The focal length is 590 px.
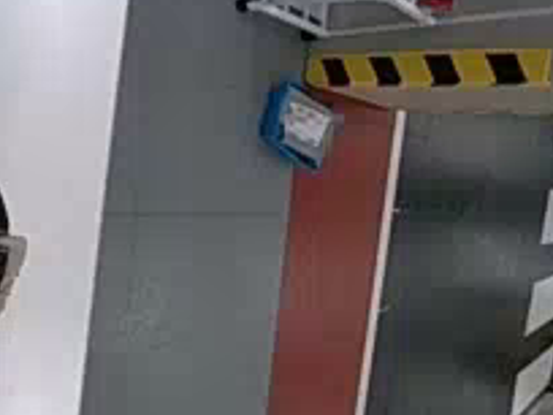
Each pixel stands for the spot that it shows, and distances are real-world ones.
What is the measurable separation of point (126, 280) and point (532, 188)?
4716 millimetres

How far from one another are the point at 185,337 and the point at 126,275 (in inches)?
13.85

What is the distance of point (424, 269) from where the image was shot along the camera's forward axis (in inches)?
137.87

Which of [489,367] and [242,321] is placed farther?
[489,367]

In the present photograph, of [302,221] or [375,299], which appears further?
[375,299]

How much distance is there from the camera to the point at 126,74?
1.513 meters

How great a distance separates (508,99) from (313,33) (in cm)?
71.3

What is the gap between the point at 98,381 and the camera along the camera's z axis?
1.535m

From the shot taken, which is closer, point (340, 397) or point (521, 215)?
point (340, 397)

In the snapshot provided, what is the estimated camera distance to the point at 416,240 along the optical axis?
3.334 meters

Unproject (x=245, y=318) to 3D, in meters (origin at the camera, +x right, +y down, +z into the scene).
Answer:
(-0.116, 0.397, 2.082)

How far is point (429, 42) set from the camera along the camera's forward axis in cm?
193.5

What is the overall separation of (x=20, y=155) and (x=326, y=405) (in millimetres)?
2505

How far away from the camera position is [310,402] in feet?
8.430

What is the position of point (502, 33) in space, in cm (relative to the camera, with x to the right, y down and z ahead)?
(64.6, -50.0, 181.8)

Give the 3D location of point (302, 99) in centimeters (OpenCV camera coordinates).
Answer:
(7.9, -36.5, 203.8)

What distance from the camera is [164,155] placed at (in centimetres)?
165.2

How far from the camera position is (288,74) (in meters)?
2.122

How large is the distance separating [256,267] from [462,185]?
2.176 m

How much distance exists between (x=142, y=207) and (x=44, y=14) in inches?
47.24

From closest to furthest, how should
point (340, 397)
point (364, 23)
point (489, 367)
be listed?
point (364, 23) < point (340, 397) < point (489, 367)

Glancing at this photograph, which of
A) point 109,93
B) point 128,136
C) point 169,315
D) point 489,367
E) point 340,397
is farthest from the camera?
point 489,367

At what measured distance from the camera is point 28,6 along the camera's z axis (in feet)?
1.377
